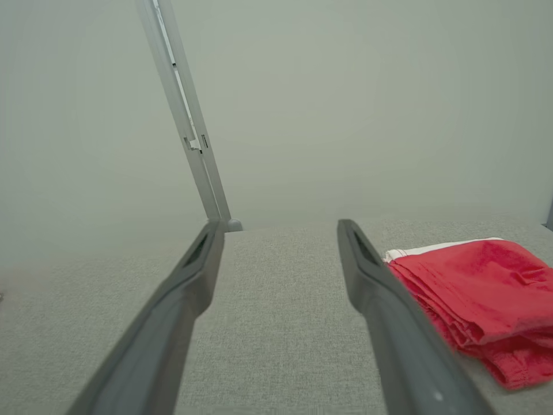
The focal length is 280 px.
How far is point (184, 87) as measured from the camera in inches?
28.02

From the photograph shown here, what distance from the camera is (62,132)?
0.769 metres

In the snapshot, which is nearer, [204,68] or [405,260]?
[405,260]

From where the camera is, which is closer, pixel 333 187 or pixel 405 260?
pixel 405 260

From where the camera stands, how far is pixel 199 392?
0.803ft

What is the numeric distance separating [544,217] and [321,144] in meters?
0.673

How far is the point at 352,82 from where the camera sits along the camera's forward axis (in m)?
0.684

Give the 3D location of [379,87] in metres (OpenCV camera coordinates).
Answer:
(0.250, -0.288, 0.685)

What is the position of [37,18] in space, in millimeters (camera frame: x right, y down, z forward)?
(-588, -467, 653)

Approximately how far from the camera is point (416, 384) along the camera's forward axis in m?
0.058

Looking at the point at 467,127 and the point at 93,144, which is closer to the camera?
the point at 467,127

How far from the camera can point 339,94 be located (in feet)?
2.287

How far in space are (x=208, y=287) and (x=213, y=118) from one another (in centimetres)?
71.6

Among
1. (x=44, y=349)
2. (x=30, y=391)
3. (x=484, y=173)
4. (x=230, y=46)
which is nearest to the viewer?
(x=30, y=391)

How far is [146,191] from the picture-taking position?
0.837m

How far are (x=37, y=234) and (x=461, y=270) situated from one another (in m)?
1.173

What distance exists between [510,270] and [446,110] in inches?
21.60

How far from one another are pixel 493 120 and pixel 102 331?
0.909 metres

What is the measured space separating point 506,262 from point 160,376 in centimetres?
34.4

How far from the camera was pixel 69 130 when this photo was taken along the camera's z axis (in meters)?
0.767

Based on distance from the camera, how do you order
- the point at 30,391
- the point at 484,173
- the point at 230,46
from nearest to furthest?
the point at 30,391, the point at 230,46, the point at 484,173

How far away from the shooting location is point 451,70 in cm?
66.0

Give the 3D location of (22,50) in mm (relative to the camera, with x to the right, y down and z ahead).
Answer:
(-654, -405, 684)
